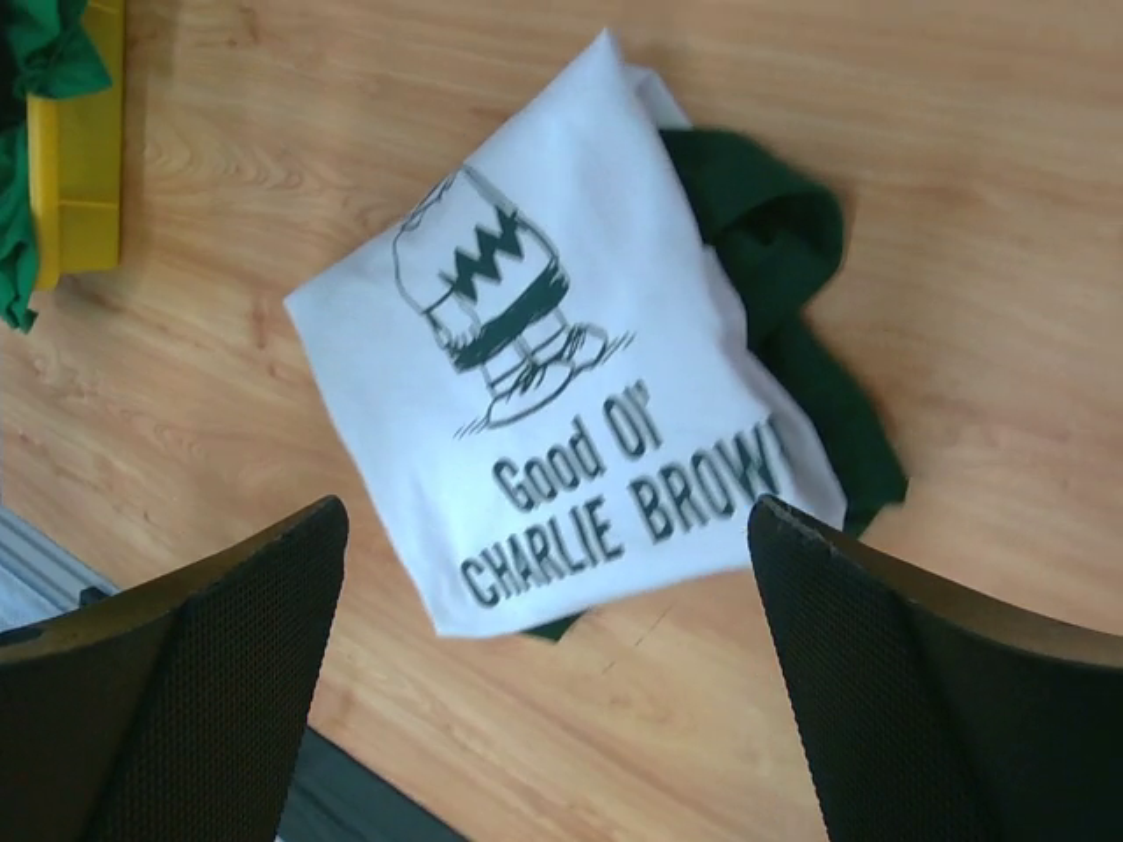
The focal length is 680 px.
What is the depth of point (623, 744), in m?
0.38
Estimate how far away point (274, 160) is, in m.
0.41
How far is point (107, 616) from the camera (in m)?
0.08
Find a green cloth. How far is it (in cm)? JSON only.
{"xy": [774, 227], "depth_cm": 27.5}
